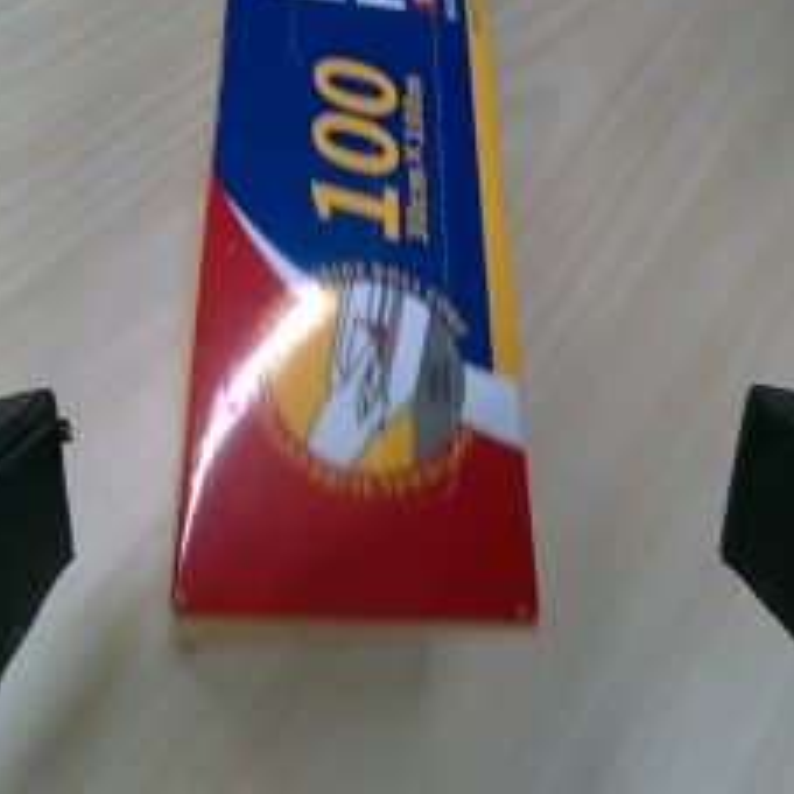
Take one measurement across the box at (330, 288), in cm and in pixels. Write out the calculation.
Real size: about 6.2 cm
Edge pixels: (201, 288), (508, 288)
Size in the image = 508 - 201 = 307 px
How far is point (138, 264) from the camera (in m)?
0.172
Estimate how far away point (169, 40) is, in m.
0.198
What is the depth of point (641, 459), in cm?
18.1
